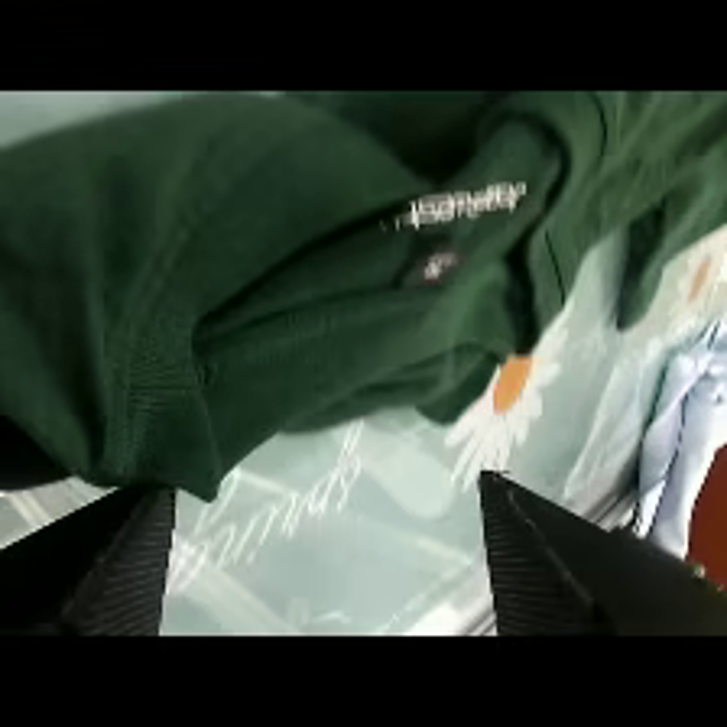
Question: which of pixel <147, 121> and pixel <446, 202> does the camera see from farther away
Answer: pixel <446, 202>

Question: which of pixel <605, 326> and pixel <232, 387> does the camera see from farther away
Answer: pixel <605, 326>

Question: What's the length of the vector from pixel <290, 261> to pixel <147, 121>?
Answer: about 45 millimetres

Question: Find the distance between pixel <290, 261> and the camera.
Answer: about 188 millimetres

